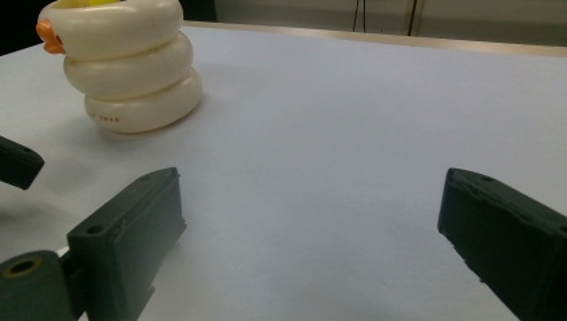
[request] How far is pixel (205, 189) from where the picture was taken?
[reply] It's about 190 millimetres away.
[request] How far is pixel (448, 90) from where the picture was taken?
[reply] It's about 263 millimetres away.
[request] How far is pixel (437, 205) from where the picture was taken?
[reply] It's about 164 millimetres away.
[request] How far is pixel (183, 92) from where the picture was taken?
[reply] It's about 248 millimetres away.
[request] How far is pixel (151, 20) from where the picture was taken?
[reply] It's about 206 millimetres away.
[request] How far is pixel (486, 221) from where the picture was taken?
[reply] It's about 75 millimetres away.
